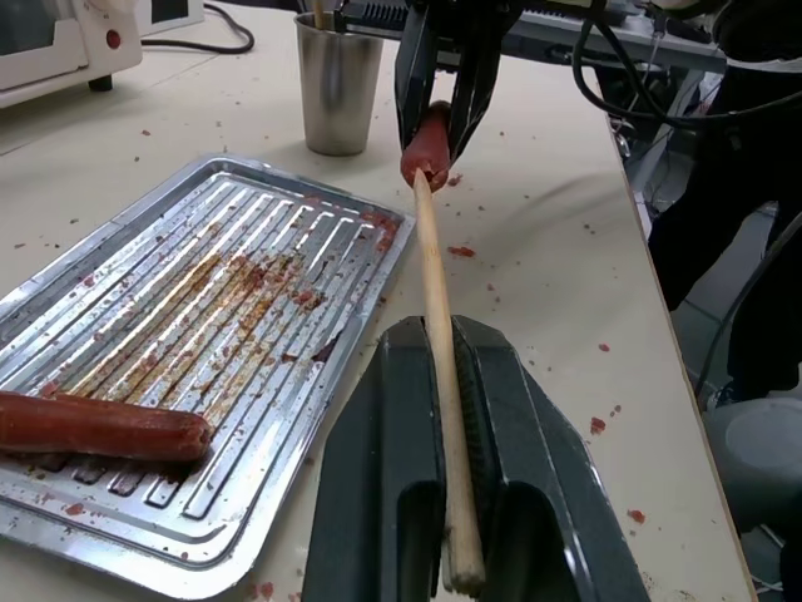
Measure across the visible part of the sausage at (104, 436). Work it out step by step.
True size ~ 1.7 cm
Endpoints: (103, 455), (106, 402)
Size in the image = sqrt((106 - 103)**2 + (455 - 402)**2) = 53 px
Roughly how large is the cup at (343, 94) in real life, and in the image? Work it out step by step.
True size ~ 8.4 cm
Endpoints: (338, 32), (348, 155)
Size in the image = sqrt((348 - 338)**2 + (155 - 32)**2) = 123 px
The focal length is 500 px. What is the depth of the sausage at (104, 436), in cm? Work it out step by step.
Depth = focal length * true size / size in the image = 500 * 1.7 / 53 = 16.0 cm
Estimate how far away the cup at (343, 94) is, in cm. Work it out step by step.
Depth = focal length * true size / size in the image = 500 * 8.4 / 123 = 34.1 cm
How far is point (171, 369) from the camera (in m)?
0.194
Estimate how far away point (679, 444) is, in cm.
20.1
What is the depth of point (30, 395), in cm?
17.5
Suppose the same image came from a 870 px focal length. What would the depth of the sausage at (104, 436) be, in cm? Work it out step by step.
Depth = focal length * true size / size in the image = 870 * 1.7 / 53 = 27.9 cm
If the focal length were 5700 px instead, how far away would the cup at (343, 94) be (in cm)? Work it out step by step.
Depth = focal length * true size / size in the image = 5700 * 8.4 / 123 = 389.3 cm
